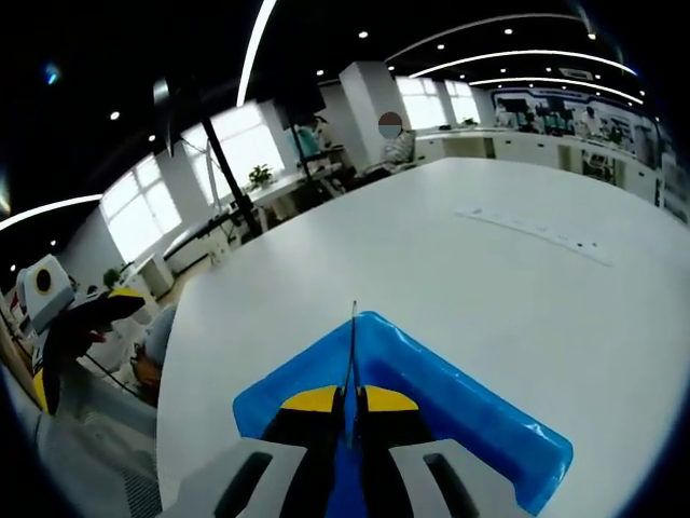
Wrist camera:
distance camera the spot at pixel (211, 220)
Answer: about 0.580 m
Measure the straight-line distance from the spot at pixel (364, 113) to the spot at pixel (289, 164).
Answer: about 1.663 m
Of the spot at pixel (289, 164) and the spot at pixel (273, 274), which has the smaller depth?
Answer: the spot at pixel (273, 274)
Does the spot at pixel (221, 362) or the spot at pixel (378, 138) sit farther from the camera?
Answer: the spot at pixel (378, 138)
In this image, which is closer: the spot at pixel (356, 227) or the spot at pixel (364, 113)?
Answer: the spot at pixel (356, 227)
